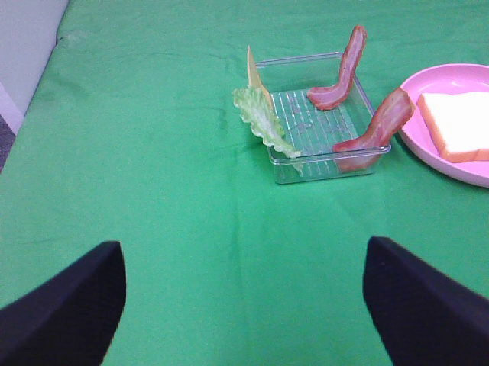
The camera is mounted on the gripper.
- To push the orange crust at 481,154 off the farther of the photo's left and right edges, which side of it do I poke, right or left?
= right
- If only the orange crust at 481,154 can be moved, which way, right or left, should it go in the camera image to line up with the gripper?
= left
